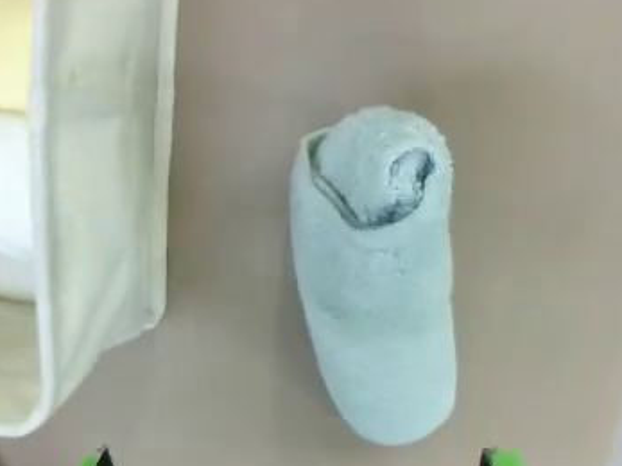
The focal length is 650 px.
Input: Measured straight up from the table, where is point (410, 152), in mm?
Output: about 206 millimeters
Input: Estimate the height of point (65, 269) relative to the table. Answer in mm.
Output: about 133 millimeters
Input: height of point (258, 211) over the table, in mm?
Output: about 0 millimeters
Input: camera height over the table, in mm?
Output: about 362 millimeters
